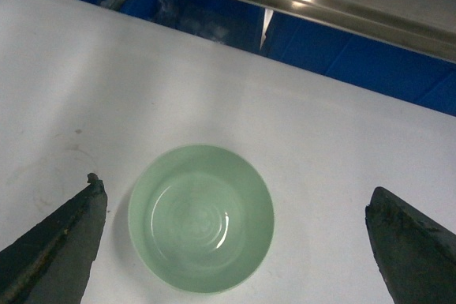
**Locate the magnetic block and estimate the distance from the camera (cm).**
No magnetic block in view, so I can't say.

**Locate a green bowl and estimate the distance from the camera (cm).**
x=201, y=218, 29 centimeters

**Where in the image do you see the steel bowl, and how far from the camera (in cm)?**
I don't see the steel bowl anywhere in the frame.

